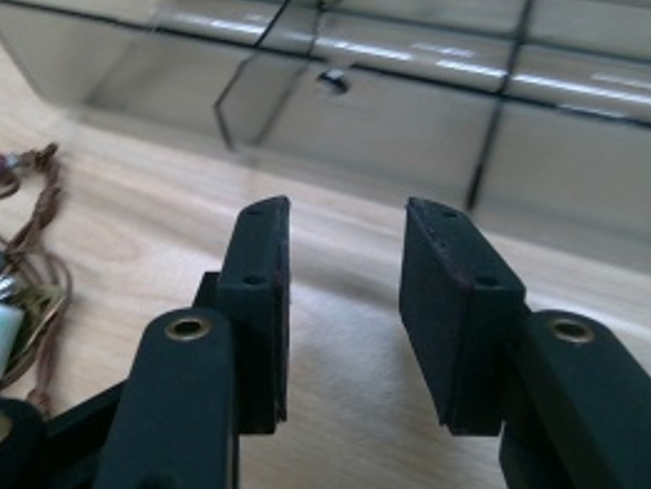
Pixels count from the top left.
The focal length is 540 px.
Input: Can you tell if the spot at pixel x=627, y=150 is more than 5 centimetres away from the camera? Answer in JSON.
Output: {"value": true}
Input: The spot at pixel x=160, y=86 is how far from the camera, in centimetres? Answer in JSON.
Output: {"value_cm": 12.6}
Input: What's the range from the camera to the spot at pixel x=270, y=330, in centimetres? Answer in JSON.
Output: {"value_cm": 7.2}
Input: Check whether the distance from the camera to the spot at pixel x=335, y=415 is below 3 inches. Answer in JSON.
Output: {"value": false}
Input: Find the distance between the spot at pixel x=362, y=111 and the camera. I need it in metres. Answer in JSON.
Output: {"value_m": 0.106}
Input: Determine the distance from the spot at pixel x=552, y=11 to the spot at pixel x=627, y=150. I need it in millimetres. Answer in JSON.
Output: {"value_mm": 100}
